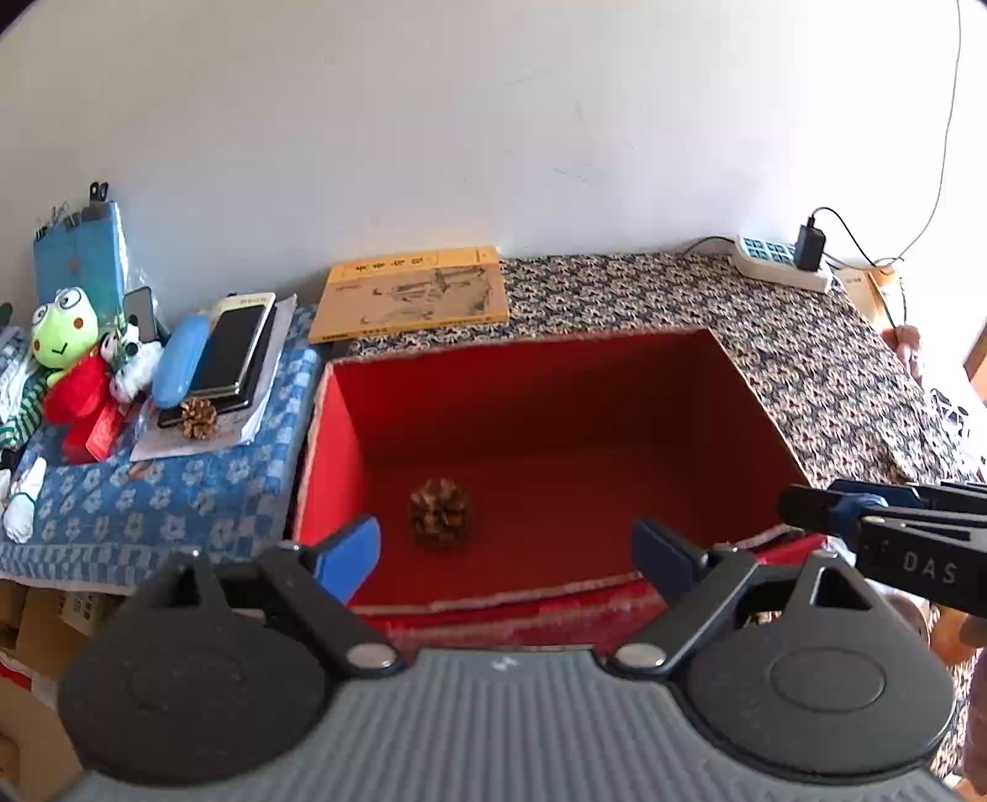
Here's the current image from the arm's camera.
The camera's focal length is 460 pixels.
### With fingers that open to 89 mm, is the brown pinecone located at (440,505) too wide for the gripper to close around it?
no

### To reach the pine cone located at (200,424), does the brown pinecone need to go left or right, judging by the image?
left

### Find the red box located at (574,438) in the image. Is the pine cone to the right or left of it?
left

